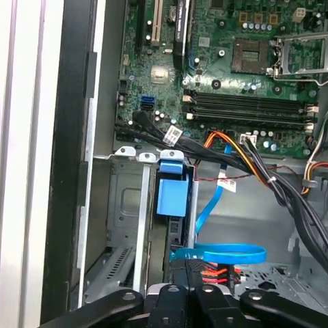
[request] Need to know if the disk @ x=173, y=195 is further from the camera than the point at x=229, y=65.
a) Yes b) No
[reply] b)
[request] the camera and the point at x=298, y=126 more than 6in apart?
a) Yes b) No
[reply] a)
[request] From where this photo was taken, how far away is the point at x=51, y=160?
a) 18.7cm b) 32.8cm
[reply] a)
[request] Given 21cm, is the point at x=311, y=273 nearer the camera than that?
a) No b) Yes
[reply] a)
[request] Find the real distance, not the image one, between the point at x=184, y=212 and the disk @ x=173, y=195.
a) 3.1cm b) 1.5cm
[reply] b)
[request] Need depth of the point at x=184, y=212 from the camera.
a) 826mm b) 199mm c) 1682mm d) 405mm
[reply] b)
